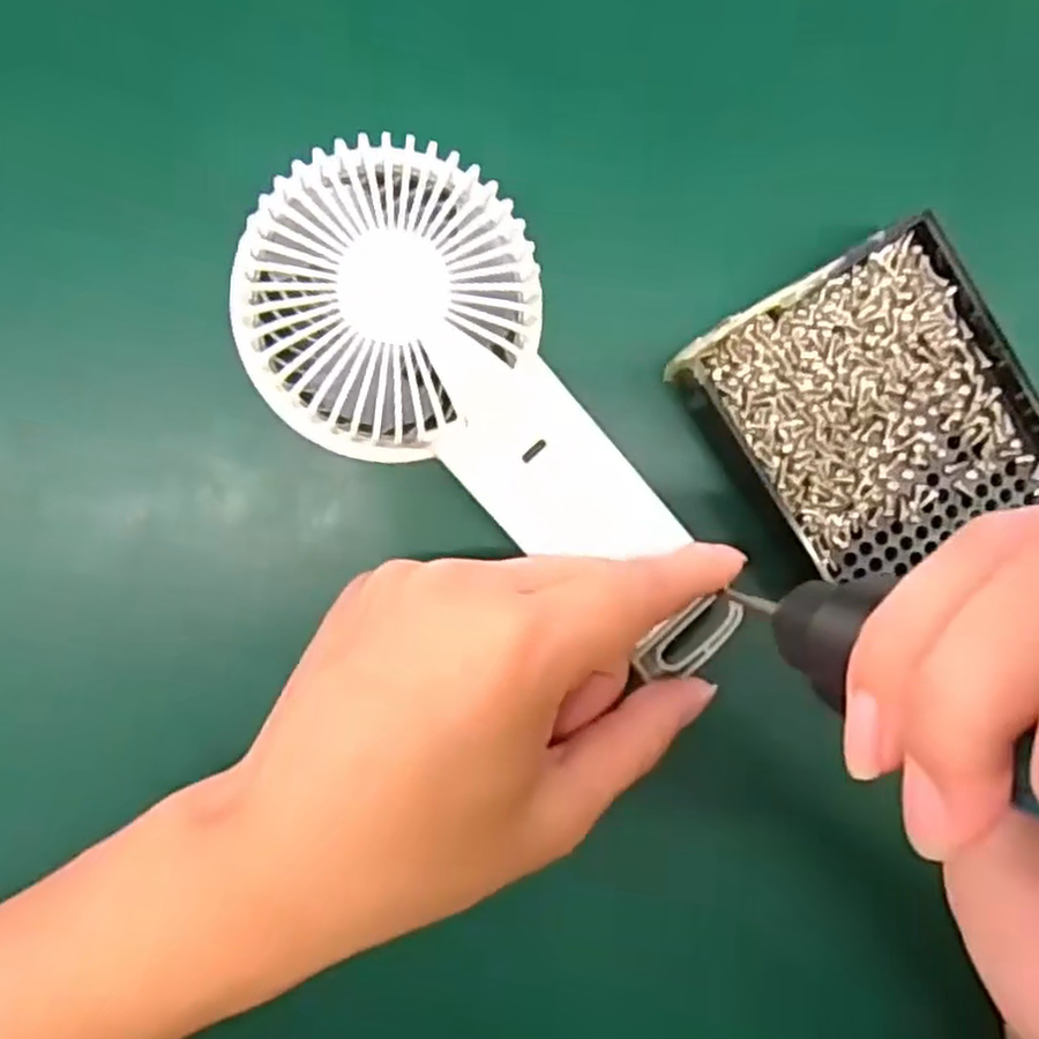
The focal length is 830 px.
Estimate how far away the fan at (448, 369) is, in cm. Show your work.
Opposite edges: (339, 142), (643, 680)
True span ≈ 17.8 cm
Span in the image = √((643 − 339)² + (680 − 142)²) = 618 px
Distance from the camera = focal length × true span ÷ span in the image = 830 × 17.8 ÷ 618 = 23.9 cm
